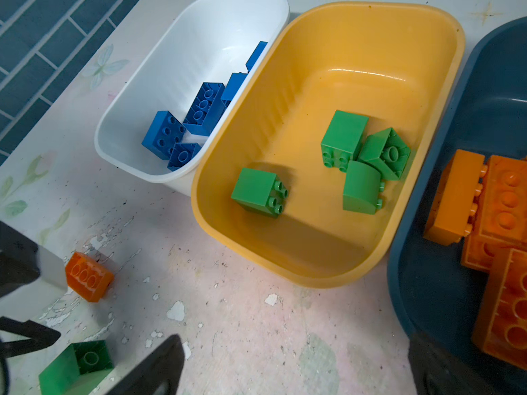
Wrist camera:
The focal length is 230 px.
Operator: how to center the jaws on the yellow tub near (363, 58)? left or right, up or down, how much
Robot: right by 81 mm, then up by 116 mm
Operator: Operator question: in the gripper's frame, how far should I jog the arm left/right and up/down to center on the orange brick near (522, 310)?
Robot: right by 144 mm, then down by 28 mm
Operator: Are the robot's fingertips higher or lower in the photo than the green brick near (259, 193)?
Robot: lower
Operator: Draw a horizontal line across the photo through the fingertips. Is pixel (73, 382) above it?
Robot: nope
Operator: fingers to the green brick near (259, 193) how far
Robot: 138 mm
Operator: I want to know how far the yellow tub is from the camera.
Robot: 253 mm
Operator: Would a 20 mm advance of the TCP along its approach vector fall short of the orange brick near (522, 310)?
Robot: yep
